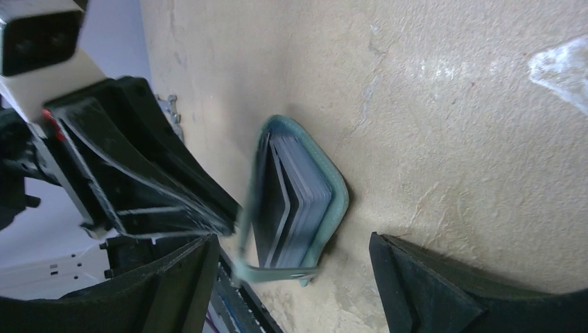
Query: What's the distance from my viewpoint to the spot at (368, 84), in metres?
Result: Around 0.140 metres.
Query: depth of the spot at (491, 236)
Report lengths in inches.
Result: Around 4.1 inches.
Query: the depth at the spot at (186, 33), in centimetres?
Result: Around 37.6 centimetres.
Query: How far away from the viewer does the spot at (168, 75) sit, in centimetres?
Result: Around 52.1 centimetres.
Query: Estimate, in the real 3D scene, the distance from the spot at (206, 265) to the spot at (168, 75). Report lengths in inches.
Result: Around 19.1 inches.
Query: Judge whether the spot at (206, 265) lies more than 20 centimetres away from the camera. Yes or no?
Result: No.
